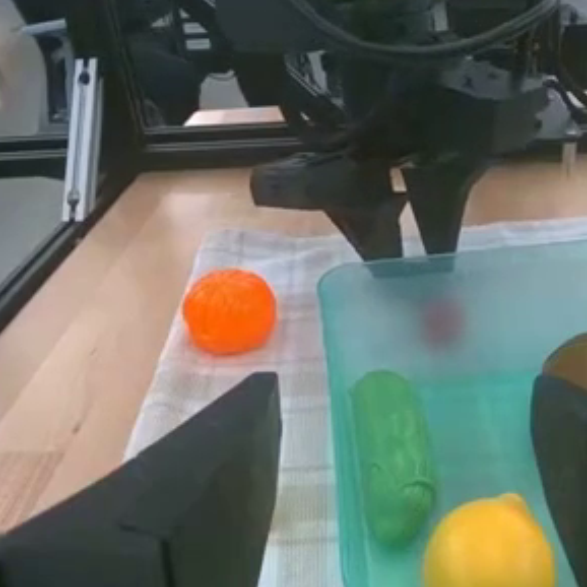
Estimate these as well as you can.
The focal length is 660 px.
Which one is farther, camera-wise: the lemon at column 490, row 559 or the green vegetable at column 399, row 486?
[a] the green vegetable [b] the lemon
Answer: a
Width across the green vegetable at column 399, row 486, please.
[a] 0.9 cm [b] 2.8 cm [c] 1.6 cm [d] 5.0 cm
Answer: b
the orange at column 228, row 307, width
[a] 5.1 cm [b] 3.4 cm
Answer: a
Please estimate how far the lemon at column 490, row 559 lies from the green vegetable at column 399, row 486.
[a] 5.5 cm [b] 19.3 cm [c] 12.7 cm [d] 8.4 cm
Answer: a
